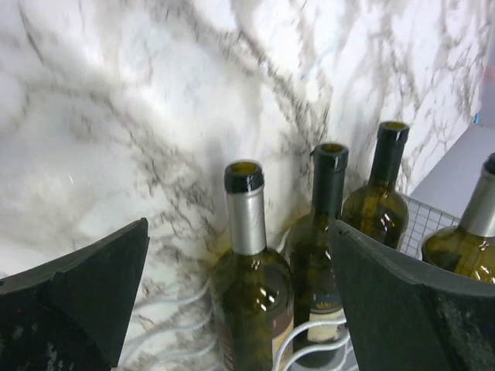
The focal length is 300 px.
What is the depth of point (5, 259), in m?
0.183
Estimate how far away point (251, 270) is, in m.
0.241
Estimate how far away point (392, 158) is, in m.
0.311
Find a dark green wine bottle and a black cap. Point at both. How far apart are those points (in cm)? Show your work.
Dark green wine bottle: at (308, 246), depth ~ 29.5 cm
Black cap: at (243, 175), depth ~ 20.7 cm
Difference in the image plane ~ 9.0 cm
Depth difference = 29.5 - 20.7 = 8.8 cm
Distance = sqrt(difference in the image plane**2 + depth difference**2) = sqrt(9.0**2 + 8.8**2) = 12.6 cm
